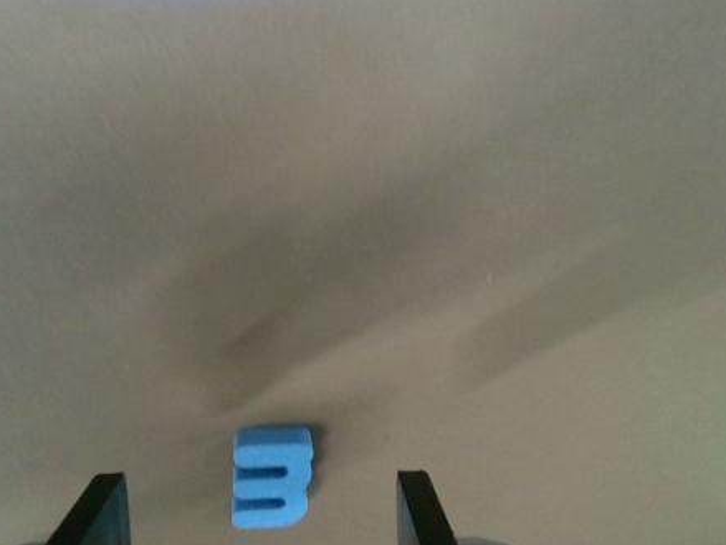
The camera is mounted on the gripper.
> Could you check if the light blue letter near (273,476) is closer to the camera than 30 cm? Write 1 for yes and 0 for no.
1
> i need the depth for the point at (516,311)
(Unit: centimeters)
19.0
> Range to the point at (263,345)? (Unit: centimeters)
17.9
> Estimate how far from the lens the point at (207,382) is. (Unit: centimeters)
18.1
